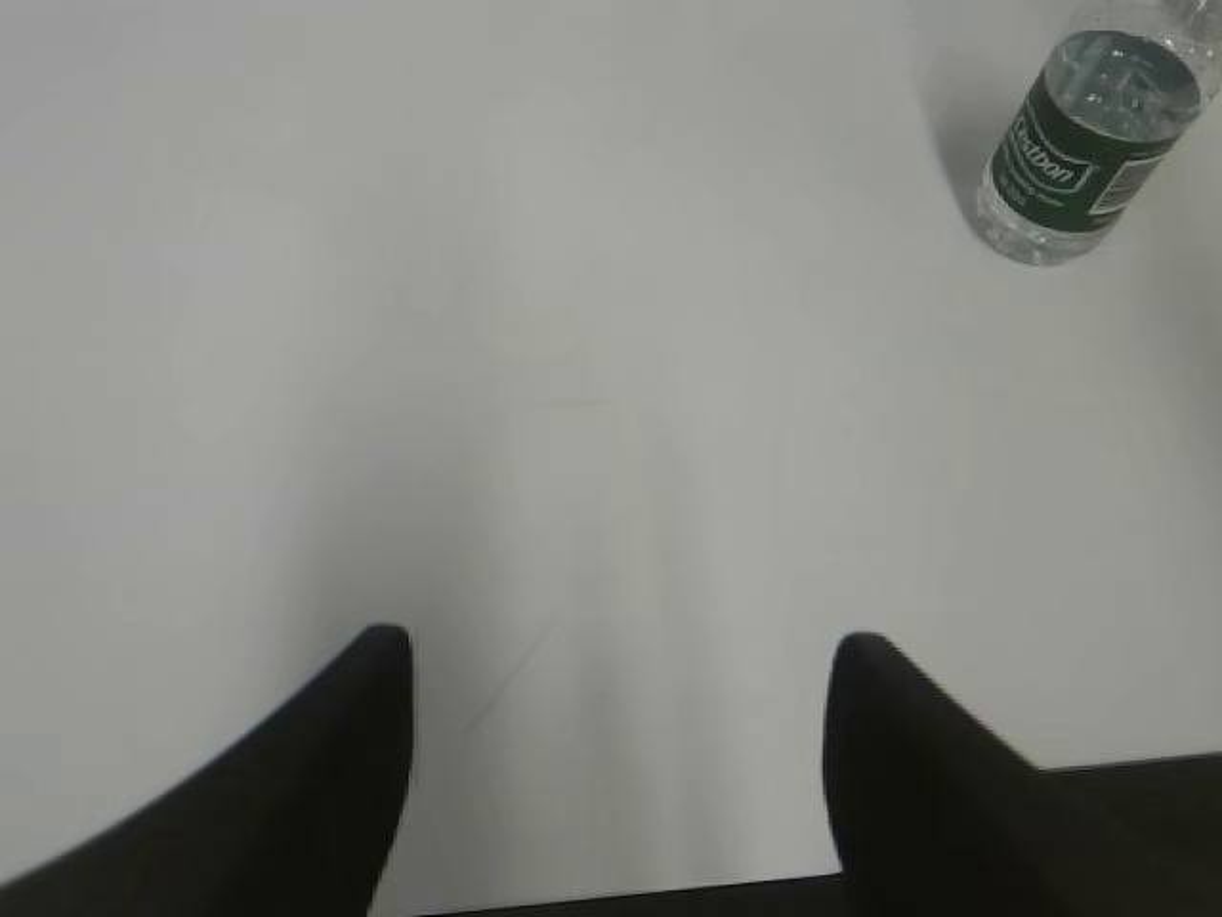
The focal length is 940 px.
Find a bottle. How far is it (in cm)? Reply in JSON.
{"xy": [1121, 86], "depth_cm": 36.1}
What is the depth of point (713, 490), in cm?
37.2
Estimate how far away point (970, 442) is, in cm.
38.1
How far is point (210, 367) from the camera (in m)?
0.409
